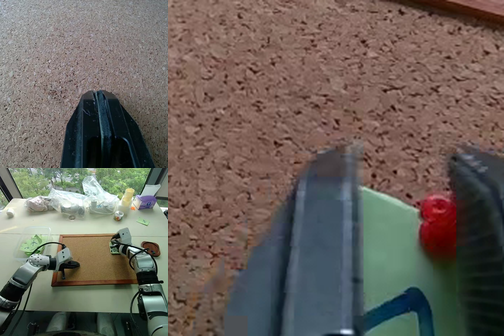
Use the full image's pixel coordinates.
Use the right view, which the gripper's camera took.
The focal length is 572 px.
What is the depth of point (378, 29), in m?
0.131
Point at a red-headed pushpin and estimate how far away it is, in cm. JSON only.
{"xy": [436, 223], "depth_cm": 9.9}
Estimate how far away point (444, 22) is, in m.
0.132
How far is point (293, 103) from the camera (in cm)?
12.1
